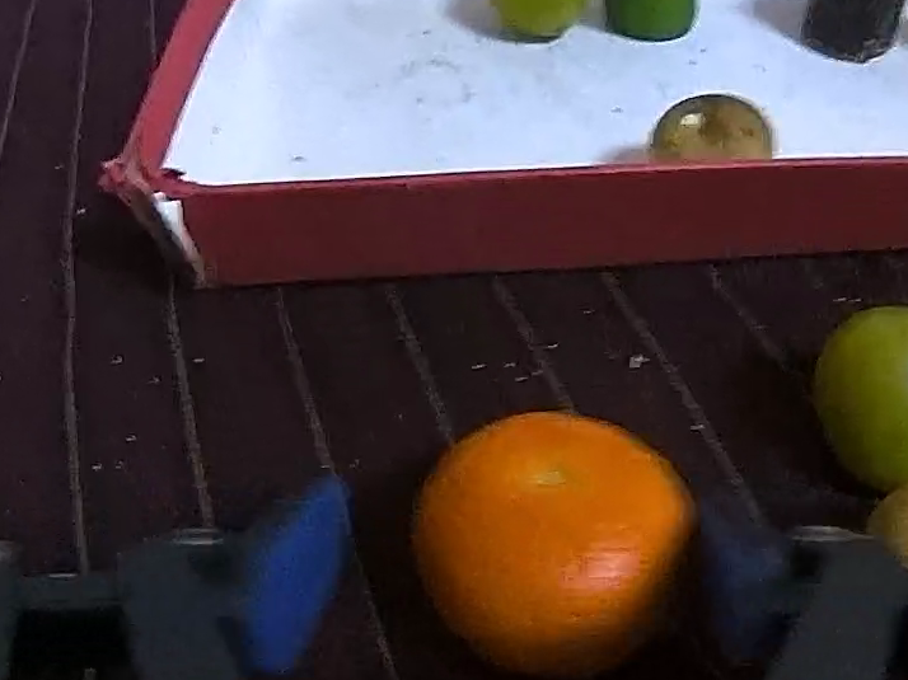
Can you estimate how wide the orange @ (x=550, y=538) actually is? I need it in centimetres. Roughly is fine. roughly 4cm
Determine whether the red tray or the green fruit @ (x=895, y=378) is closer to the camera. the green fruit
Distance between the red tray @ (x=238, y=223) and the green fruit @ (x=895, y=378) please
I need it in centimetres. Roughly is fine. roughly 13cm
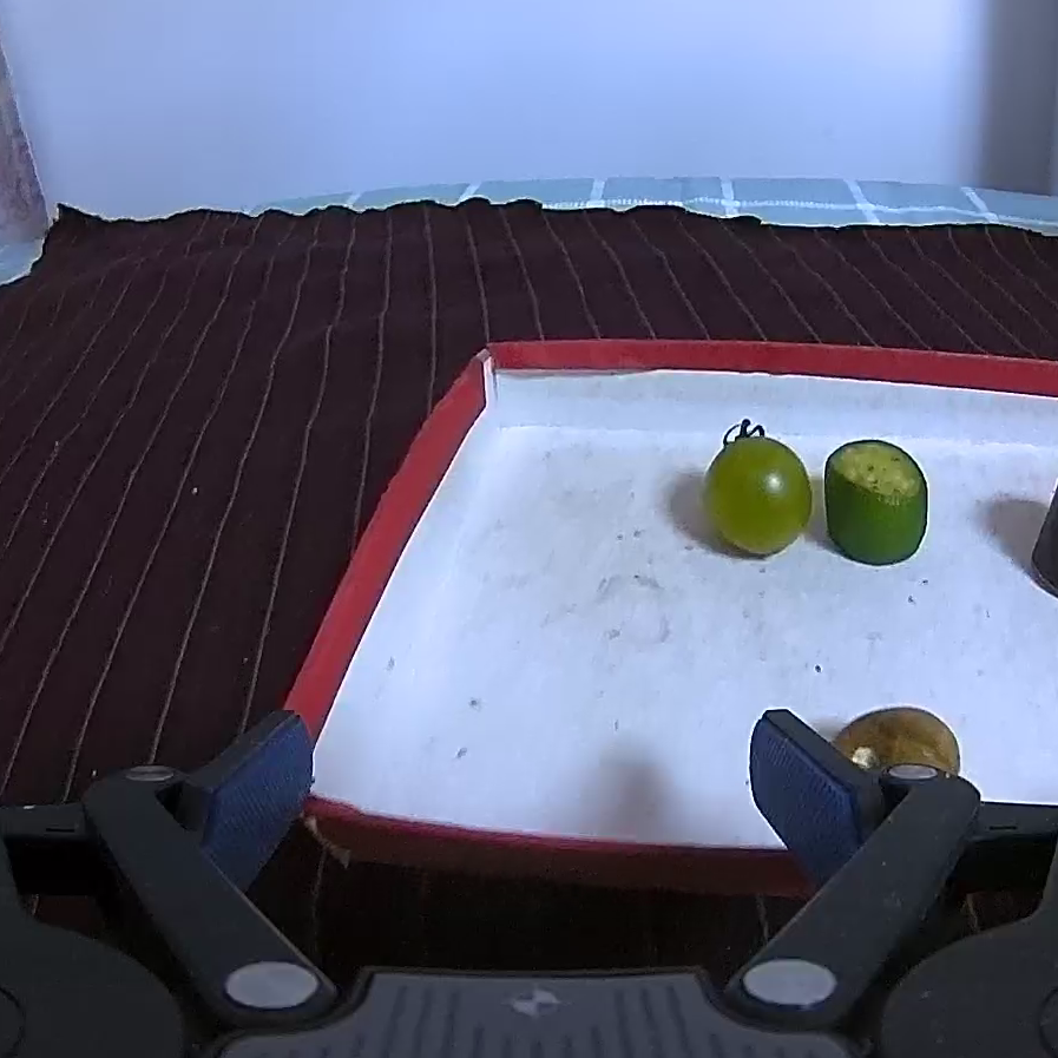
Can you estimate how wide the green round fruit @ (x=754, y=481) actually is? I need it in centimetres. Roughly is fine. roughly 3cm
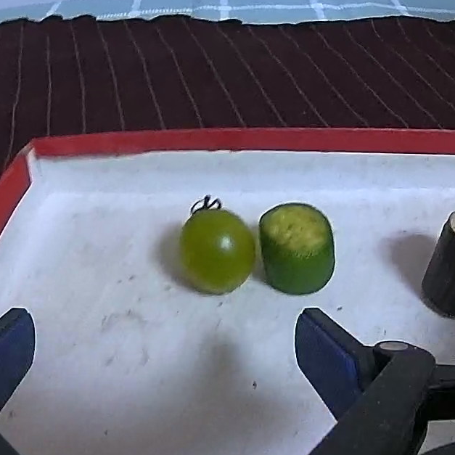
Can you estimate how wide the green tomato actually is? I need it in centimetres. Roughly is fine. roughly 3cm
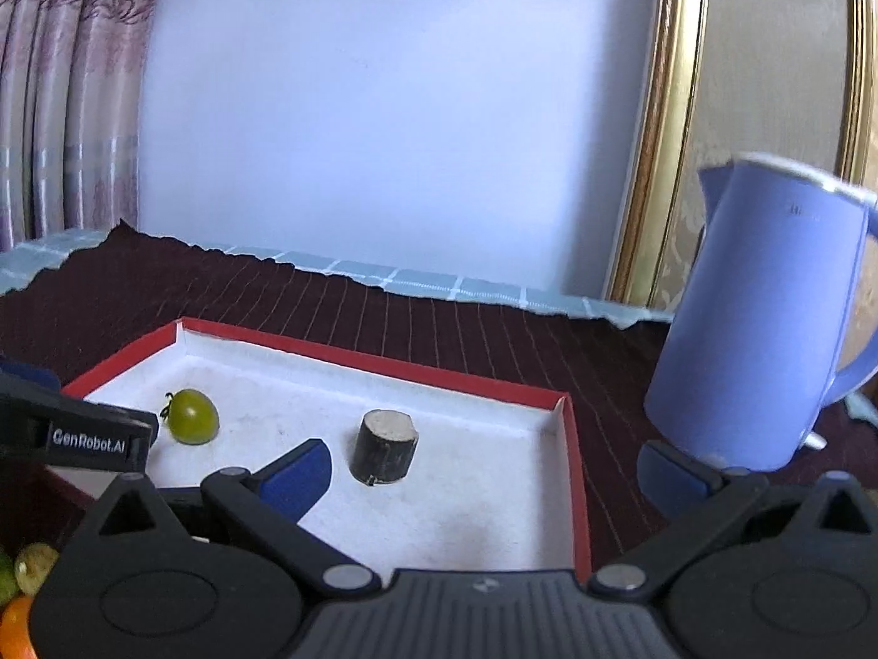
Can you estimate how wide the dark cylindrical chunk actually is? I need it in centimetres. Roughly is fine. roughly 3cm
